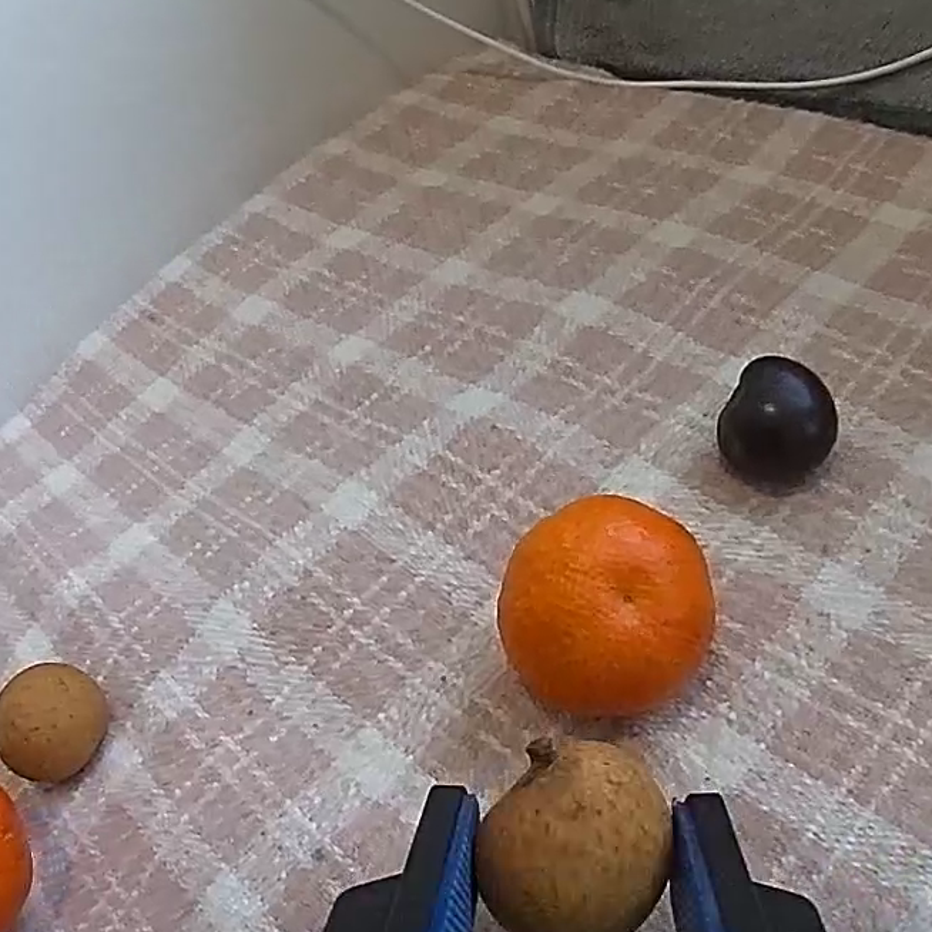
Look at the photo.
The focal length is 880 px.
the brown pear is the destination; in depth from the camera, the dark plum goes closer
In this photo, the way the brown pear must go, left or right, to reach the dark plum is right.
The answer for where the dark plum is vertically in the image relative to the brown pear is up.
